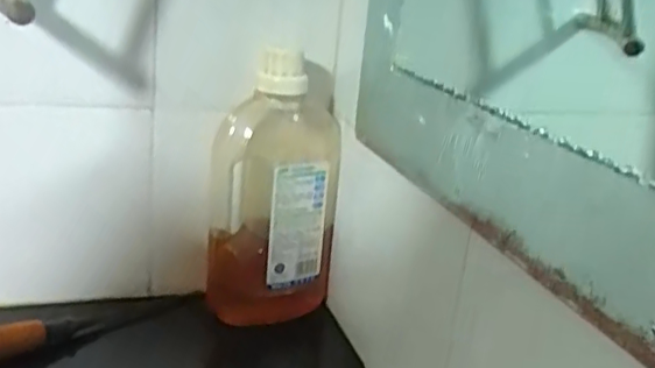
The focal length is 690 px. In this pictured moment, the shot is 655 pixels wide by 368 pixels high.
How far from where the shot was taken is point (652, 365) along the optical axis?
282 millimetres

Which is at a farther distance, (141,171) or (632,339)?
(141,171)

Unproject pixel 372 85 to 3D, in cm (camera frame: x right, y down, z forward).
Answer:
(3.8, -8.3, 58.5)

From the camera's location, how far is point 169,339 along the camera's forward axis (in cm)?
61.5

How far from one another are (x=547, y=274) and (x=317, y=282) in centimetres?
35.1

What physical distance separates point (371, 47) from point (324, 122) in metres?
0.077

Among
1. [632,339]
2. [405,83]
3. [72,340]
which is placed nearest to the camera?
[632,339]

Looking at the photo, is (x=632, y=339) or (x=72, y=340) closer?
(x=632, y=339)

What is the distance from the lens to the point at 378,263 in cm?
63.9

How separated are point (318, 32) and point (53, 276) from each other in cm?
35.9

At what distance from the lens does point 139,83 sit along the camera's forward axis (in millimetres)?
600

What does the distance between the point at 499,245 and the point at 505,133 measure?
6.0cm

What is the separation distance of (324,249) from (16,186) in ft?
0.920

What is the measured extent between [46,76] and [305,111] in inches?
8.71

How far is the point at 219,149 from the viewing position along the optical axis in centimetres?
61.7

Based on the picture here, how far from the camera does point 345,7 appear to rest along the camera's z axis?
2.165ft

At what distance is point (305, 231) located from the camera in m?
0.630

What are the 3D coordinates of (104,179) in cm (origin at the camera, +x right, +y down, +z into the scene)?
(-20.0, -0.4, 61.9)

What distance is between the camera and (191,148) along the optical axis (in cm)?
63.2

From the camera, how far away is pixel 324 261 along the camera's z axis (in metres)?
0.665

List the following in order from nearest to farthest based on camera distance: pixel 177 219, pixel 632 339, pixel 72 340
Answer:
1. pixel 632 339
2. pixel 72 340
3. pixel 177 219

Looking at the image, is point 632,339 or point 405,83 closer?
point 632,339

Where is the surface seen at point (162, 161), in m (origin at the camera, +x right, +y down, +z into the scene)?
(-0.155, -0.021, 0.648)
